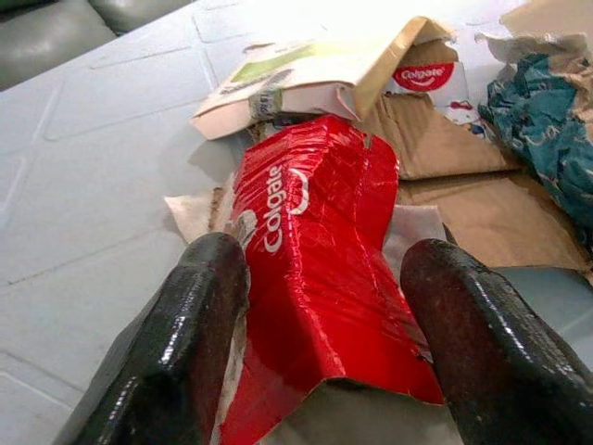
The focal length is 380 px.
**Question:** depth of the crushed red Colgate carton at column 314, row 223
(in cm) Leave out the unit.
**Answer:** 11.0

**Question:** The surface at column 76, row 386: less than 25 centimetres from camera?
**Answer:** Yes

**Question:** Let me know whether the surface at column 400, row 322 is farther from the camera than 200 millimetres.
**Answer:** No

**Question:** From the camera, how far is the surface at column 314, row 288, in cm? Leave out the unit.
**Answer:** 9.2

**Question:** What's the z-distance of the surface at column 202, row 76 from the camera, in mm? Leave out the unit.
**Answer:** 253

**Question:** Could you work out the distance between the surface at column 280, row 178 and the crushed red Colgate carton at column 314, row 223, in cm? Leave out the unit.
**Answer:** 2.4

